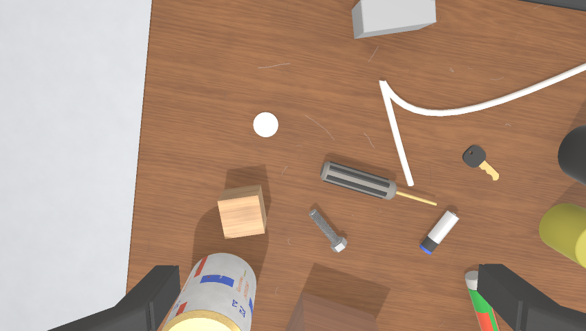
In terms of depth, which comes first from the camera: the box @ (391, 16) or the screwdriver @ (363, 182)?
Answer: the box
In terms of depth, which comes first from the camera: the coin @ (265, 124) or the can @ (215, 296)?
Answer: the can
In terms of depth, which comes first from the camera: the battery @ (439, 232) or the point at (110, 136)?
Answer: the battery @ (439, 232)
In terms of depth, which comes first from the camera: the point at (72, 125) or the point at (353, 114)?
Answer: the point at (353, 114)
